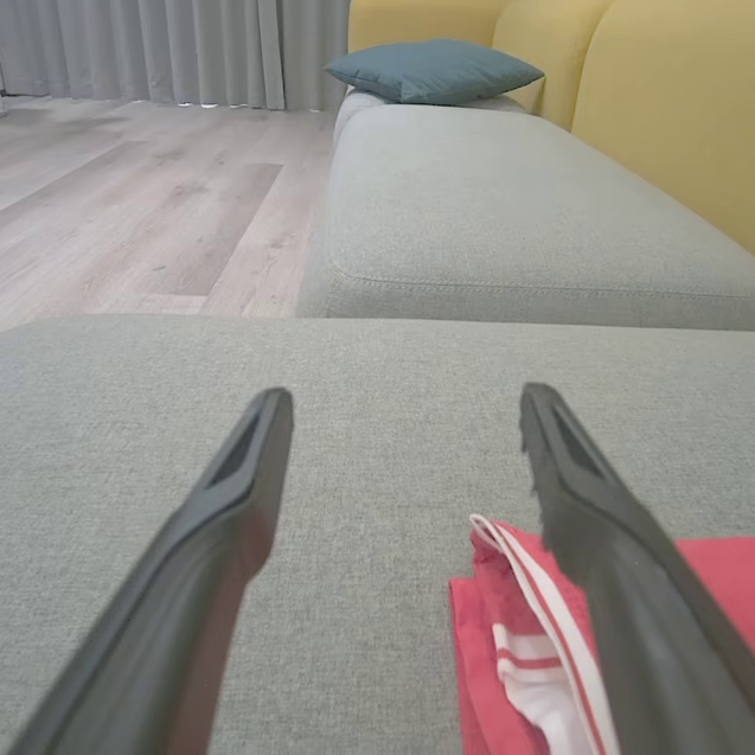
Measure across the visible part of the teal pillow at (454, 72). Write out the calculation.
Actual size ≈ 63.8 cm
Opposite edges: (328, 72), (542, 72)
Size in pixels = 542 - 328 = 214 px
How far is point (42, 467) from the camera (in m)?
0.280
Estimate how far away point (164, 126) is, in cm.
286.2
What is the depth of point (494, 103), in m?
1.733
